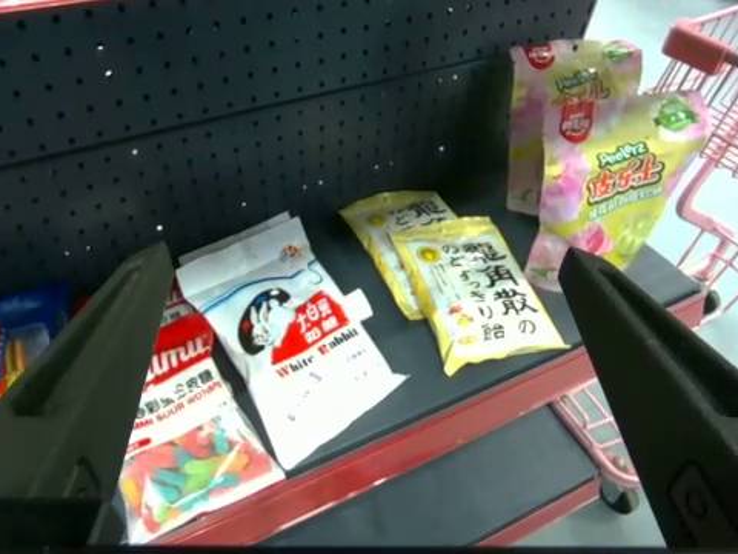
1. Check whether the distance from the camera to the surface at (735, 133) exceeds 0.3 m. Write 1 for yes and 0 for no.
1
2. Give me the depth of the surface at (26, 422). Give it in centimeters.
The camera is 7.1 cm from the surface at (26, 422).
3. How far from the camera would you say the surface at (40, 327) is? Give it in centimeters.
About 46.3 cm.
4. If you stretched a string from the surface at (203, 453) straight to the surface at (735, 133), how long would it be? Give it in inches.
24.4 in
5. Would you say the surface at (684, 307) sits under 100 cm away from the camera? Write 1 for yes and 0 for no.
1
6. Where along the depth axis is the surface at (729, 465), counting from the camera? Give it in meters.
Estimated at 0.076 m.
